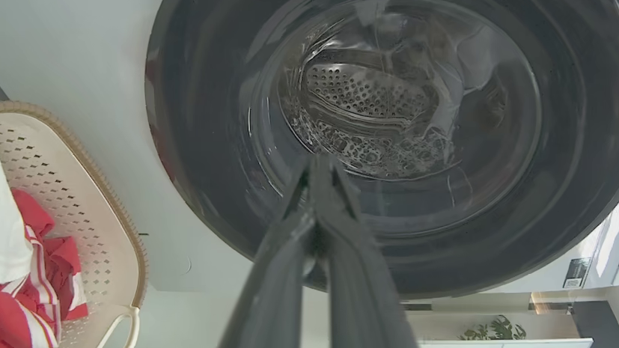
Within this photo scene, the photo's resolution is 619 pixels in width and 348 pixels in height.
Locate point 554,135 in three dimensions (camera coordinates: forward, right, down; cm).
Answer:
(34.8, 23.9, -3.8)

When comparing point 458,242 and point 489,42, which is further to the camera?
point 458,242

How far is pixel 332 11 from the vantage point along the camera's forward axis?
33.4 cm

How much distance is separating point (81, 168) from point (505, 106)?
46.5 centimetres

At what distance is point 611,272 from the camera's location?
0.502 m

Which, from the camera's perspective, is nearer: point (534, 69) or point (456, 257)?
point (534, 69)

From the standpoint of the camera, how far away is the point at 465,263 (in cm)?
47.0

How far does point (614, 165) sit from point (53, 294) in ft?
2.047

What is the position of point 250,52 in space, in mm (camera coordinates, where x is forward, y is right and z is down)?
(353, -58, -120)

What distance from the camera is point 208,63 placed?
1.153ft

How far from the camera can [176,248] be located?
1.926ft

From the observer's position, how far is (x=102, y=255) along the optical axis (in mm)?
488

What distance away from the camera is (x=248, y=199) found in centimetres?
45.8

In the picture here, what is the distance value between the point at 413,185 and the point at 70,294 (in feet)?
1.463

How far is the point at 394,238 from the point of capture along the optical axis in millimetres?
491

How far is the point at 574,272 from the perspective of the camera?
1.646ft

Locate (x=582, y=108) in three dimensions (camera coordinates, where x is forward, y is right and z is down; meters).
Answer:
(0.317, 0.246, -0.058)

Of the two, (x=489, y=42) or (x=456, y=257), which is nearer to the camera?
(x=489, y=42)

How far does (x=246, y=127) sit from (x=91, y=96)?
18.5cm

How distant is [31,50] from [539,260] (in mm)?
622

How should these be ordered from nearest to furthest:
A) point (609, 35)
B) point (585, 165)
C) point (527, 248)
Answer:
point (609, 35)
point (585, 165)
point (527, 248)

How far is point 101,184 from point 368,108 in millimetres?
325

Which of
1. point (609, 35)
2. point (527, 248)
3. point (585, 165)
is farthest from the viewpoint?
point (527, 248)
